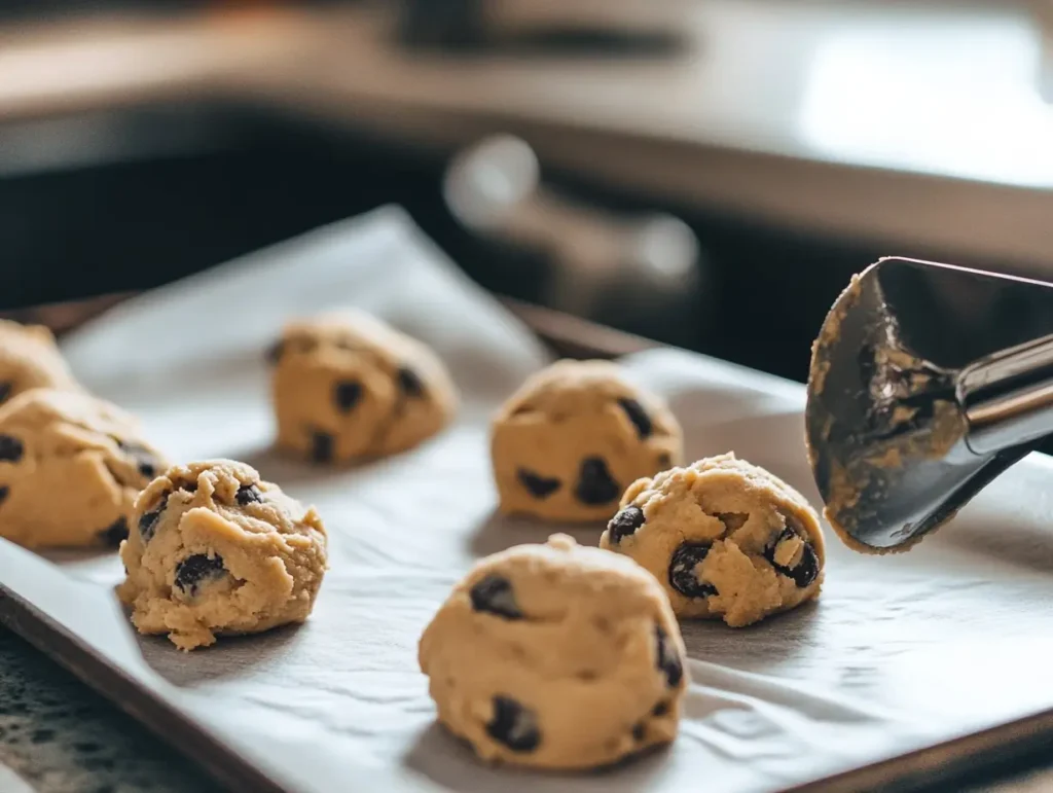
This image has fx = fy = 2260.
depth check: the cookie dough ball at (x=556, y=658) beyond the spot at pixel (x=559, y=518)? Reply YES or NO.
NO

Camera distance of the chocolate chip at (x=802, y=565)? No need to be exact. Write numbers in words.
forty-five centimetres

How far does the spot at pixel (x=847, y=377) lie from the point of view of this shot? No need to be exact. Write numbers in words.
forty-two centimetres

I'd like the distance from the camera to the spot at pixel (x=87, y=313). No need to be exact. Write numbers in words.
sixty-four centimetres

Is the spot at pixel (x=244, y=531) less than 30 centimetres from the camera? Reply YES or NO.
NO

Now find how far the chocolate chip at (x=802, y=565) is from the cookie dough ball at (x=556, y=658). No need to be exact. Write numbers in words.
eight centimetres

